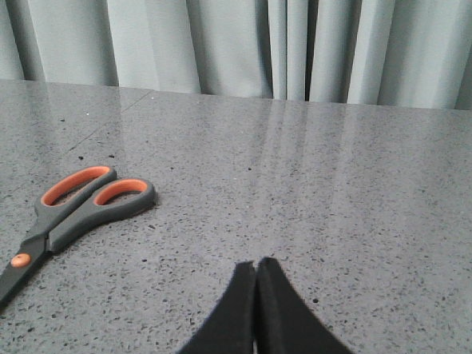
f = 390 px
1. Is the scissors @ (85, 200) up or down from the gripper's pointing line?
down
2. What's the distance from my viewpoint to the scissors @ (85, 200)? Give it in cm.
approx. 29.4 centimetres
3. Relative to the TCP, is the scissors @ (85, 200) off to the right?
no
